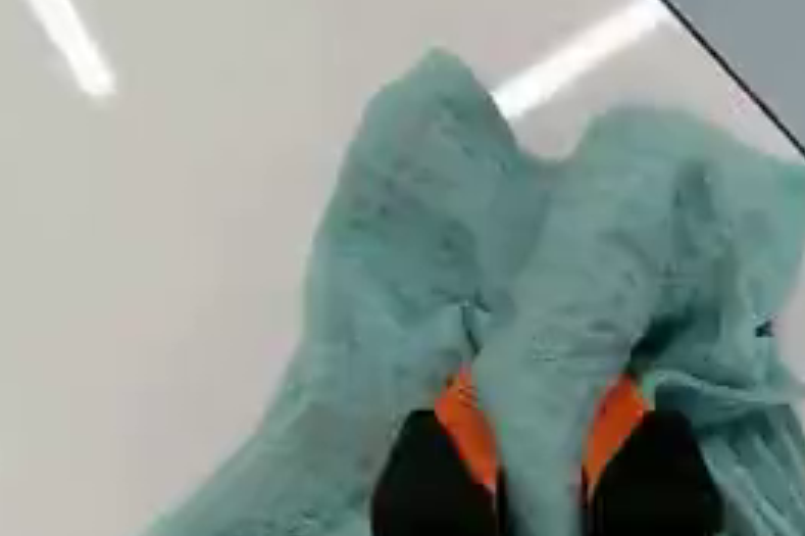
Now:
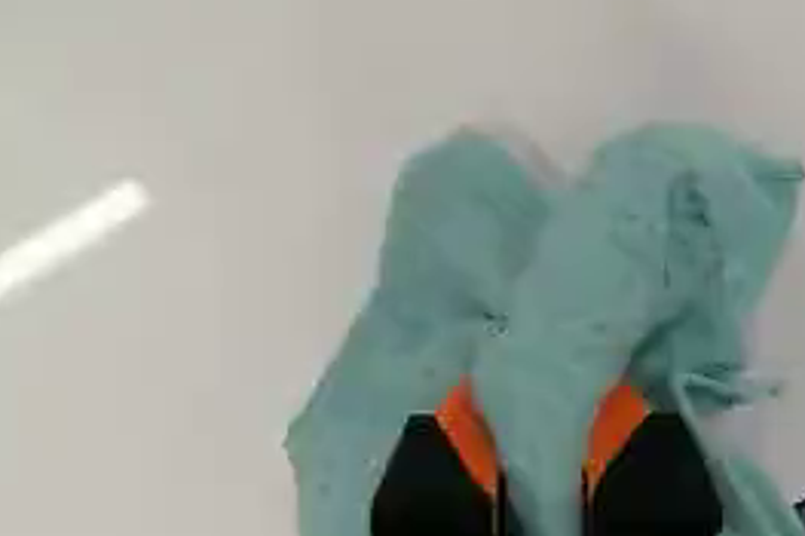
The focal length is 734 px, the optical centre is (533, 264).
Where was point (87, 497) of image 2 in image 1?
out of view
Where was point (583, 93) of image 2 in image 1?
out of view
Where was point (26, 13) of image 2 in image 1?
out of view
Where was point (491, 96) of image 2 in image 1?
out of view
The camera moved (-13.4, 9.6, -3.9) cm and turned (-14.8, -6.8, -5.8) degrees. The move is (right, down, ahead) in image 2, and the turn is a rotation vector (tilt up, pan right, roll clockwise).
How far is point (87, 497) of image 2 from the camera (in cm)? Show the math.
In image 1: out of view, so can't triangulate
Depth by eye ≈ 29.4 cm
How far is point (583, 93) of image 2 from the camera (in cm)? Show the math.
In image 1: out of view, so can't triangulate
Depth by eye ≈ 27.2 cm
